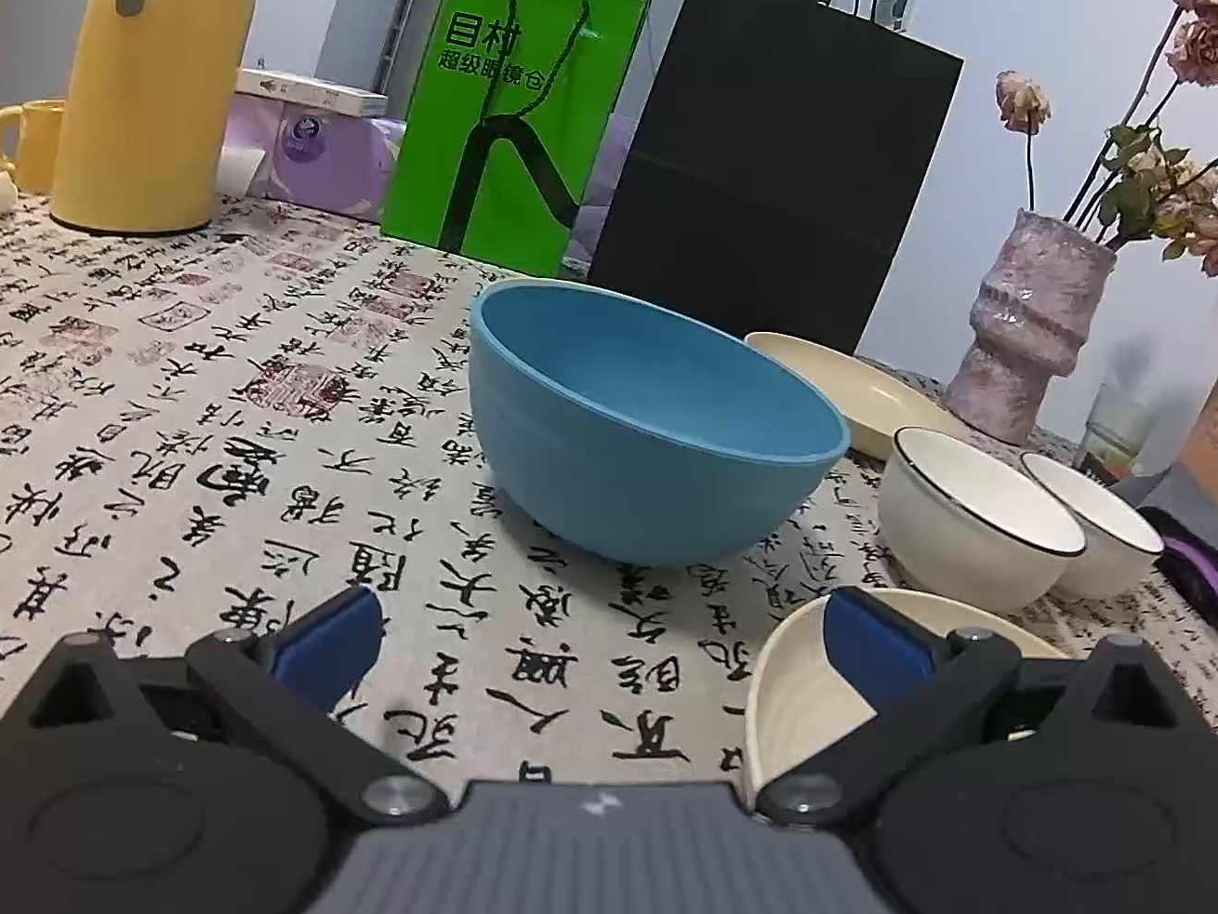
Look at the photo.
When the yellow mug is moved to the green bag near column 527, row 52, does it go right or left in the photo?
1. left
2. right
2.
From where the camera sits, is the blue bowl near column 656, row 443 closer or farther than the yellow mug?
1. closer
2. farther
1.
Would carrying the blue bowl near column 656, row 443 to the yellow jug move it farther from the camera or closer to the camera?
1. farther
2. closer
1.
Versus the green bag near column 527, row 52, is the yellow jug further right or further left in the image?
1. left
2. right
1.
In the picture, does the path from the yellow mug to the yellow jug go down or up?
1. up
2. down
1.
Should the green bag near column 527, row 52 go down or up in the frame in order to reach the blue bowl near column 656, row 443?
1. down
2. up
1.
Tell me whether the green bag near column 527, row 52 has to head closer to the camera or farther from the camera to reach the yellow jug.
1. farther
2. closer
2.
